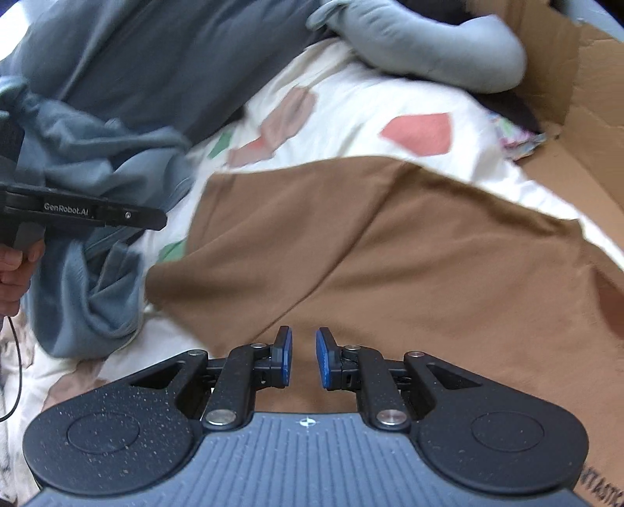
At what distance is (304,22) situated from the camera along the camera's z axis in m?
0.299

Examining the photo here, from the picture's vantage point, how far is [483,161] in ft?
0.793

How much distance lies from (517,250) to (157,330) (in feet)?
1.124

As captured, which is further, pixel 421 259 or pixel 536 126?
pixel 536 126

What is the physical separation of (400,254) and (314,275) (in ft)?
0.235

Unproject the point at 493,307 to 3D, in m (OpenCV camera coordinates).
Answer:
(0.141, 0.034, 0.187)

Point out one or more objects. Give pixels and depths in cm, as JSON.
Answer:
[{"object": "white bedspread", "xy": [351, 117], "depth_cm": 28.0}, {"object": "brown shirt", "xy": [390, 265], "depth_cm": 22.1}]

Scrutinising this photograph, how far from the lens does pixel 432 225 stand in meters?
0.228

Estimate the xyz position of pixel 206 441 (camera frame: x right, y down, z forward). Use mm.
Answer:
(-20, 36, 48)

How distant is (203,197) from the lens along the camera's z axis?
0.304 meters

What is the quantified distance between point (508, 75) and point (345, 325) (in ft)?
1.190

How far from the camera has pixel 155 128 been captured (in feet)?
1.169

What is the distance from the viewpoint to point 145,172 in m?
0.291

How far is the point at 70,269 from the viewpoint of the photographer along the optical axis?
0.253 metres

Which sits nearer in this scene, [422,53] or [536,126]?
[422,53]

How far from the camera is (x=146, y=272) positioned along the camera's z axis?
0.269 m

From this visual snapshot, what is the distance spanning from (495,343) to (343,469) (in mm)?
187

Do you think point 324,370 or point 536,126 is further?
point 536,126
